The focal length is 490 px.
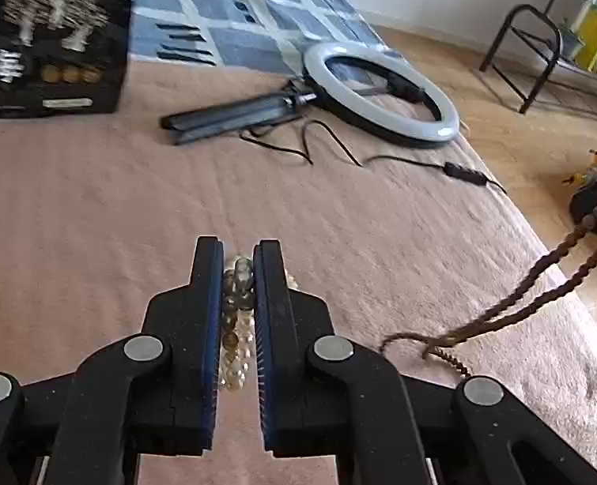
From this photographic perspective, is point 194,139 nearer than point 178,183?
No

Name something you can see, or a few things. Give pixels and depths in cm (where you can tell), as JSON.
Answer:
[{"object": "pink-brown blanket", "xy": [115, 201], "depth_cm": 39.3}, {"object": "necklace", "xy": [534, 295]}]

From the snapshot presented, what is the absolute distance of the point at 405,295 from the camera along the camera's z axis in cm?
44.7

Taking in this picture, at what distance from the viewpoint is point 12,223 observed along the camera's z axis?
33.5 cm

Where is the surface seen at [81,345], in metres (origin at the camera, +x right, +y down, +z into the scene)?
(-0.142, 0.076, 0.303)

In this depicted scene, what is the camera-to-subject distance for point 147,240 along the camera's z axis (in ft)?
1.250

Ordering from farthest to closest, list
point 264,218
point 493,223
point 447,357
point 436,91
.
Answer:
point 436,91
point 493,223
point 264,218
point 447,357

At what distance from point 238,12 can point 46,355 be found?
68.4 centimetres

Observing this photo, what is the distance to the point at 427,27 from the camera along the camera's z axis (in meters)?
1.980

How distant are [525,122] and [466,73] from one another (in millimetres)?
328

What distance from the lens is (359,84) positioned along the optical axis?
2.289 ft

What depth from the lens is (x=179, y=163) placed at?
454mm

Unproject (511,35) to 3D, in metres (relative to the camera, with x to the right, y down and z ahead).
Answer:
(1.081, -0.941, 2.076)

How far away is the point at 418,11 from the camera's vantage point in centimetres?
189.5

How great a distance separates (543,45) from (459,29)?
421 mm

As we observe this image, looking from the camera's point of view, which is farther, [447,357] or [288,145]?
[288,145]

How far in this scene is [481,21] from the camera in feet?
6.676

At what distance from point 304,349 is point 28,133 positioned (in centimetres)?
42.3
